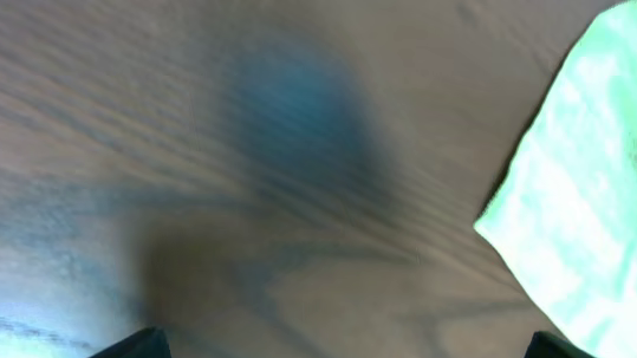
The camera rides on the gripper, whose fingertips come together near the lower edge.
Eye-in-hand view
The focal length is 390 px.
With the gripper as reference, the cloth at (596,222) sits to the right.
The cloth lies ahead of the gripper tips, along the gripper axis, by eight inches.
